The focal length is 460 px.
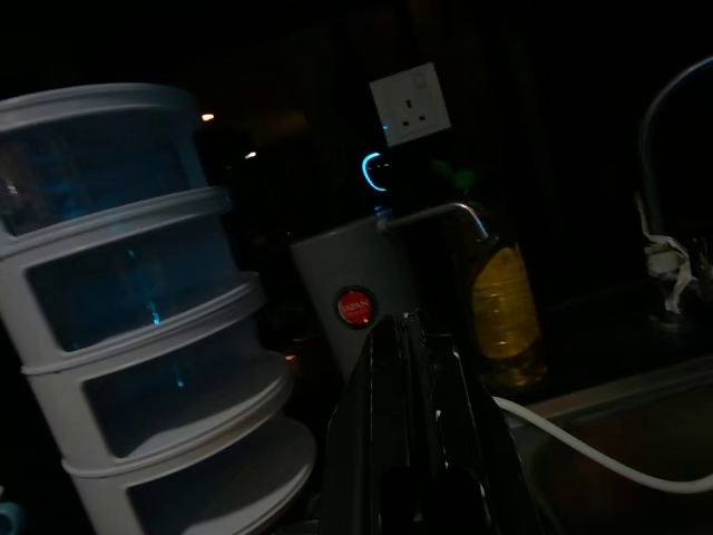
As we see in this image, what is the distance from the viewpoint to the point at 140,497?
0.391m

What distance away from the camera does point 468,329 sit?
555 millimetres

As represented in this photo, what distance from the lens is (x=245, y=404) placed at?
0.419 m

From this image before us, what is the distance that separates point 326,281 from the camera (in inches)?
18.53

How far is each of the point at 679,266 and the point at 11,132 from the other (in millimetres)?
652

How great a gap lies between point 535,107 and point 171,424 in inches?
21.35

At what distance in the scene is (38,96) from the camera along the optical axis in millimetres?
345

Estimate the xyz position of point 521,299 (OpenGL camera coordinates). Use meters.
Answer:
(0.189, -0.043, -0.528)

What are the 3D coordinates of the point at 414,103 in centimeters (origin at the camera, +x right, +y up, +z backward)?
(6.7, 19.5, -55.5)

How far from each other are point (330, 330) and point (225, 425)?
145 millimetres

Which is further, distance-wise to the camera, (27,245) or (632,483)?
(632,483)

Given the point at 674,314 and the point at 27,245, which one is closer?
the point at 27,245

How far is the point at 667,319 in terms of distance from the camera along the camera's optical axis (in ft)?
1.770

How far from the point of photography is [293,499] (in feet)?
1.425

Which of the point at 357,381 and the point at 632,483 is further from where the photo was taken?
the point at 632,483

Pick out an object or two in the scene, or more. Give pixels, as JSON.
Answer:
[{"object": "stacked white containers", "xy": [135, 302]}]

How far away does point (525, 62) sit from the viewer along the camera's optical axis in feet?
1.819

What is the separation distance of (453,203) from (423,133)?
192 millimetres
